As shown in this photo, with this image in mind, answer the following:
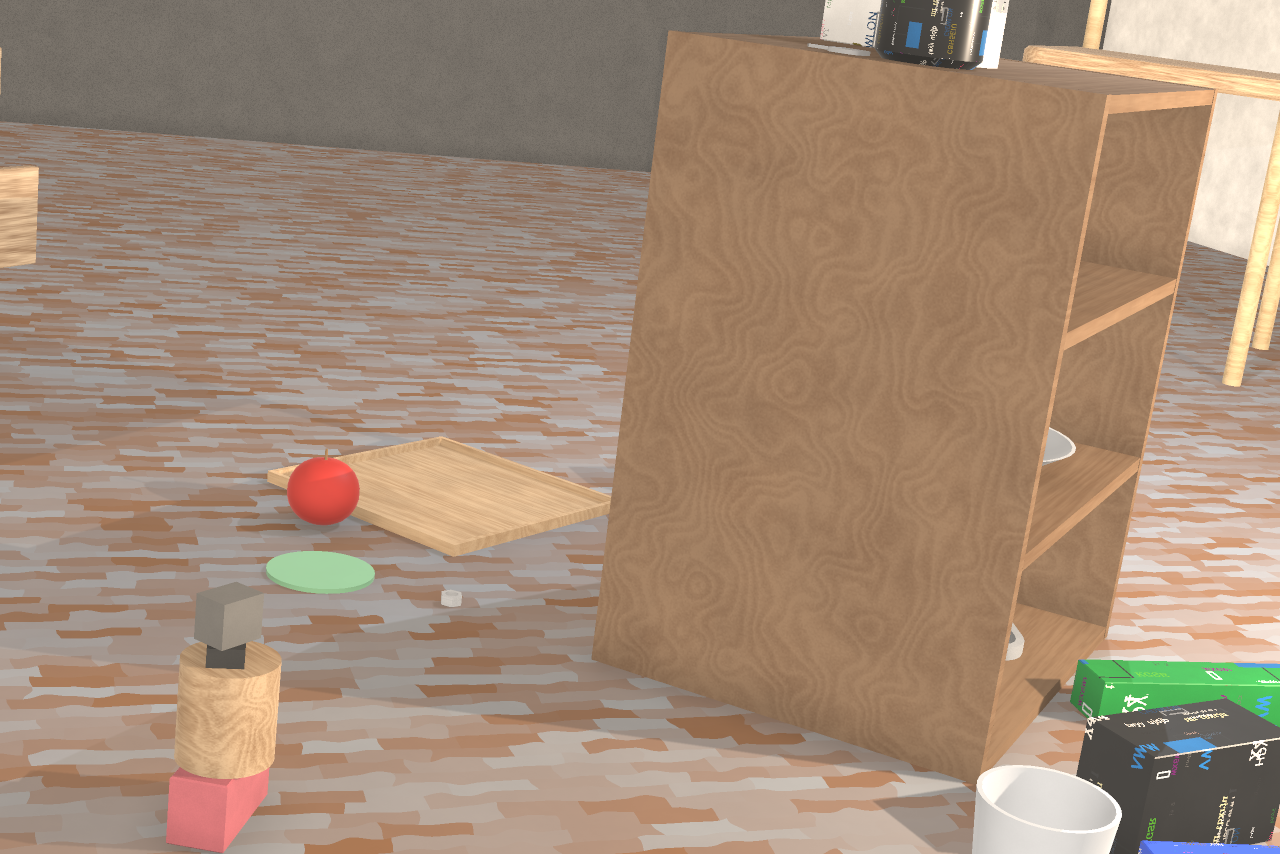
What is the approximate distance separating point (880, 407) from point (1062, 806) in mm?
324

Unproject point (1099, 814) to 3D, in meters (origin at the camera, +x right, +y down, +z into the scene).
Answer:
(0.256, 0.216, 0.991)

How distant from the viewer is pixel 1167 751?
1.140m

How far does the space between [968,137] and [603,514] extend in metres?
0.673

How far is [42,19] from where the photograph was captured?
3863 mm

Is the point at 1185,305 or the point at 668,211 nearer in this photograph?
the point at 668,211

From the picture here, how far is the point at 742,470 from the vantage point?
128.5 centimetres

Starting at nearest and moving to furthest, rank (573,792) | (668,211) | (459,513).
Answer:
(573,792) → (668,211) → (459,513)

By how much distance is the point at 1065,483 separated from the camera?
4.604 ft

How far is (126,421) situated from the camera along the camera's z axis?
183.4 centimetres

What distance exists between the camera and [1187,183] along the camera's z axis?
4.777 ft

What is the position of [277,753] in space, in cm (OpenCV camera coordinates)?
(-23.7, 21.3, 116.0)

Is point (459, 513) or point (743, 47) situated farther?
point (459, 513)

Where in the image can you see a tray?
(460, 495)

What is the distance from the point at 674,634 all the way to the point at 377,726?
0.243 meters

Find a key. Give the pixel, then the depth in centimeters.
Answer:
(841, 50), 124.2 centimeters

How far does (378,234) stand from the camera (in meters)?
3.092

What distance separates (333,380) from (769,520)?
3.085ft

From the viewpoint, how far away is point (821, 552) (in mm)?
1267
